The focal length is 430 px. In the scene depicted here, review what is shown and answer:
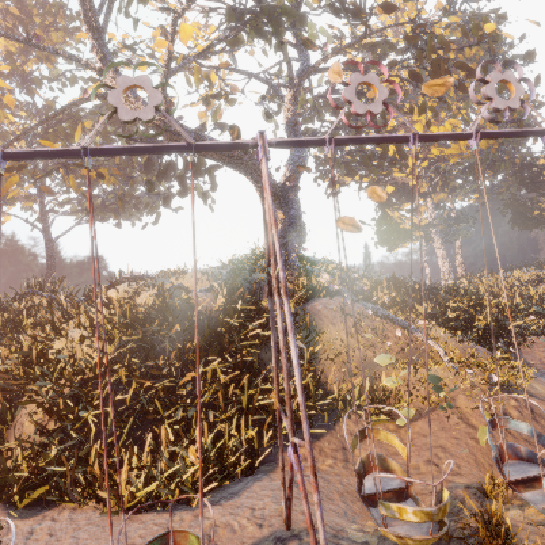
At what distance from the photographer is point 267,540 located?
293 inches

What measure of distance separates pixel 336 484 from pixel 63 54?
1764 cm

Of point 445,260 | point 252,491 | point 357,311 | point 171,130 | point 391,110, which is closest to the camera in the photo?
point 391,110

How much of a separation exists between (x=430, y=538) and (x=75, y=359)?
32.2 ft

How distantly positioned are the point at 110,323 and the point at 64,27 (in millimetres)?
36558

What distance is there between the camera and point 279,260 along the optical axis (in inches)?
228

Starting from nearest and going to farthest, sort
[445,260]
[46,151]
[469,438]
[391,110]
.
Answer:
[46,151]
[391,110]
[469,438]
[445,260]

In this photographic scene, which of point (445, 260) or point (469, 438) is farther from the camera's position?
point (445, 260)

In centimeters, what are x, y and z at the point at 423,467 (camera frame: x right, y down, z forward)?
(336, 425, 989)

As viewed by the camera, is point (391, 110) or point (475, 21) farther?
point (475, 21)

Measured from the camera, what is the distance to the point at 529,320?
905 inches

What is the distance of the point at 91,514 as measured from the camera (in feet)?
29.2

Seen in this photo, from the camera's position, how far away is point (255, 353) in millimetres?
12502

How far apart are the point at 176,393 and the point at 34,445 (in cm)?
327

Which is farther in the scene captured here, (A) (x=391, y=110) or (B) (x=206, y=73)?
(B) (x=206, y=73)

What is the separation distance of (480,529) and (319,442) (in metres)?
4.56

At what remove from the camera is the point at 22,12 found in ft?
116

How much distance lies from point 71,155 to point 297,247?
53.3 ft

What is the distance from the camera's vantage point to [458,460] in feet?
32.1

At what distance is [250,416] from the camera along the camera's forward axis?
423 inches

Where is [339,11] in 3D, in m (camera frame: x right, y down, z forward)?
(3.06, -11.88, 18.73)

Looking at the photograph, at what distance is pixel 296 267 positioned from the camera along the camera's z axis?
19710 millimetres

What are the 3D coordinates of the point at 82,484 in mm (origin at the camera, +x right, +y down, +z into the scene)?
(-3930, 4349, 9471)
